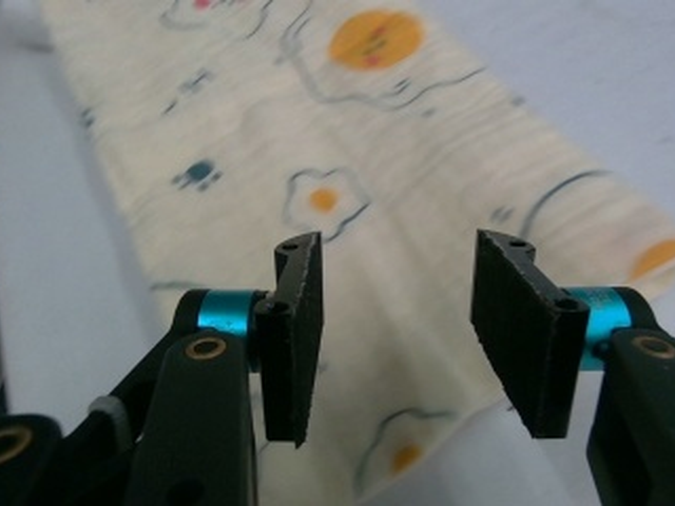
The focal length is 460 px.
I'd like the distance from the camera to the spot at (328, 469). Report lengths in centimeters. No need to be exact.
12 cm
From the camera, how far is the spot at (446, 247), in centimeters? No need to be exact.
14 cm
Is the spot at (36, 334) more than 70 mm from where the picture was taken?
Yes
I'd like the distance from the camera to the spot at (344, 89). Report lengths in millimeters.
186 mm
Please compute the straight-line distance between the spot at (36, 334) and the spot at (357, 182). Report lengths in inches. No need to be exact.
5 in
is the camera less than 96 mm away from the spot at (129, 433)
Yes
